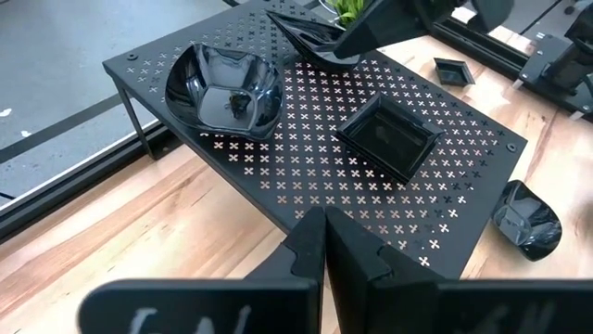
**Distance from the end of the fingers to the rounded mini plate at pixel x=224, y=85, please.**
Looks like 180mm.

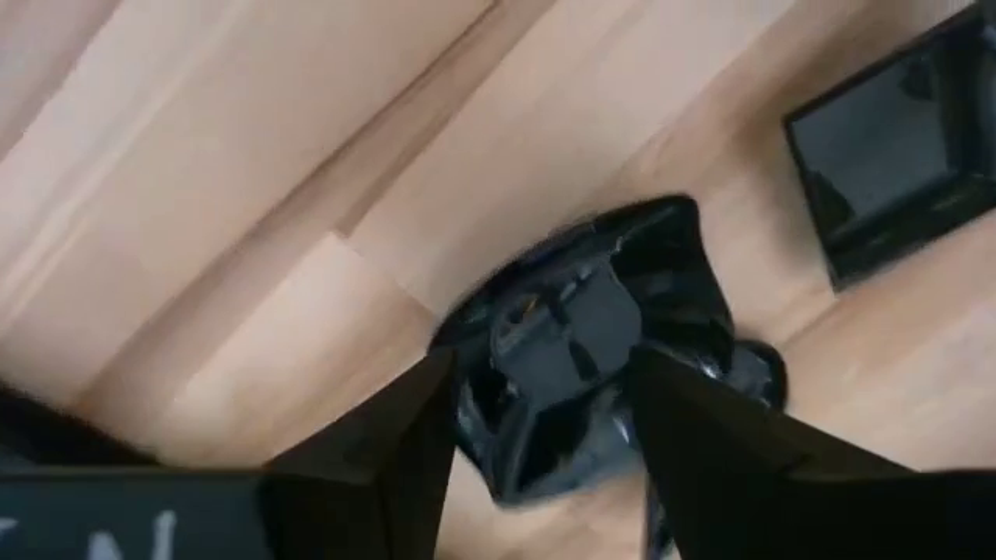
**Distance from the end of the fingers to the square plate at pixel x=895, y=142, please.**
Looks like 123mm.

